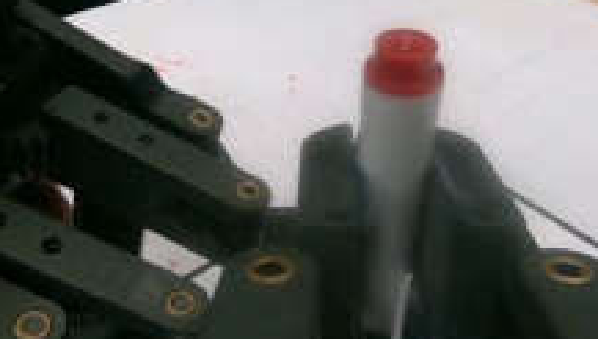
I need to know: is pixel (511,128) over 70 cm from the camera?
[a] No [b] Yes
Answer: a
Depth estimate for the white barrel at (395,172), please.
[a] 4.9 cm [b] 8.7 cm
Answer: b
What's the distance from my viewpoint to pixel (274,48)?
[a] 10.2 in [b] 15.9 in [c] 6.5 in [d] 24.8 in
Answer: b
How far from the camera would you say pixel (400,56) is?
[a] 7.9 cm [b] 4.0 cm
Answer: a
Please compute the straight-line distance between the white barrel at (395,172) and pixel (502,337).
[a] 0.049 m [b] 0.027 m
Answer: b
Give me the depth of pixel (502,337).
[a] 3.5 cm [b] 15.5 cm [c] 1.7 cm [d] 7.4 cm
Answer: d
